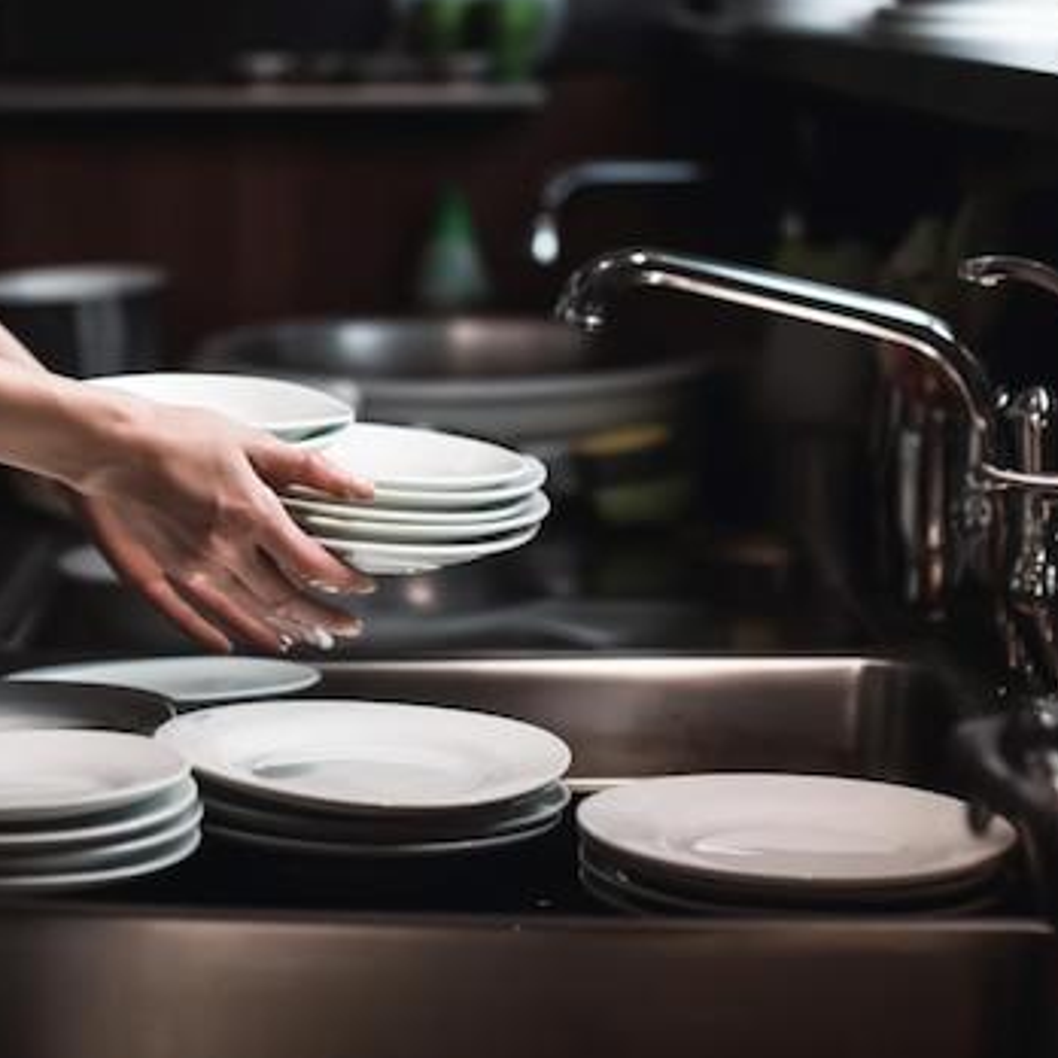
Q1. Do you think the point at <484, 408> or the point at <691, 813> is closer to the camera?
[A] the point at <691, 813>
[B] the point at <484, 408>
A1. A

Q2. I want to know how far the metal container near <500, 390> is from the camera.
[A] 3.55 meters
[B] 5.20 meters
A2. A

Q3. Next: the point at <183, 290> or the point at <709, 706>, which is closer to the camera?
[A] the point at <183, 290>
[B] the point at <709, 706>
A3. B

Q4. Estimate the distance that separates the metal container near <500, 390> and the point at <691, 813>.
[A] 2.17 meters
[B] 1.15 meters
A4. B

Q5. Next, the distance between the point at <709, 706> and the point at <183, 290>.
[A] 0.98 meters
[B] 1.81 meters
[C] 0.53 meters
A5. B

